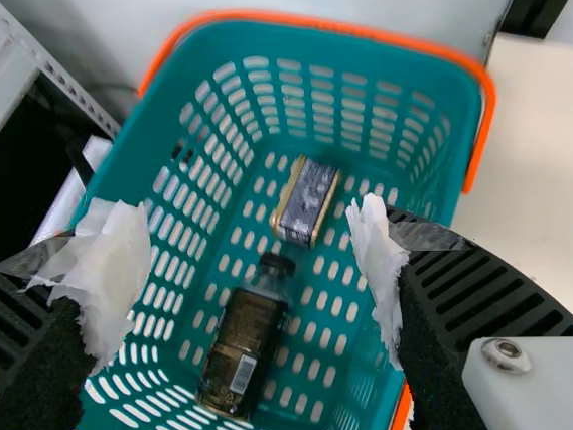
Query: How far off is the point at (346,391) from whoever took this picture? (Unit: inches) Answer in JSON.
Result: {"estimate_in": 15.3}
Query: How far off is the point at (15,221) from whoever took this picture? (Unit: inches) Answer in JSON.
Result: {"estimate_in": 39.5}
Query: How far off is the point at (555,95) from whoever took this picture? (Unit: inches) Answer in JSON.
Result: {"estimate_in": 12.4}
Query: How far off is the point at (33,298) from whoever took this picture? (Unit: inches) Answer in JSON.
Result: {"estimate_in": 3.5}
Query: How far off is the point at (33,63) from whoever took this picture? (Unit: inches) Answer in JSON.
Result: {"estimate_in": 32.4}
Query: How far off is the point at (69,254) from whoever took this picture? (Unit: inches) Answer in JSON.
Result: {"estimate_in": 3.9}
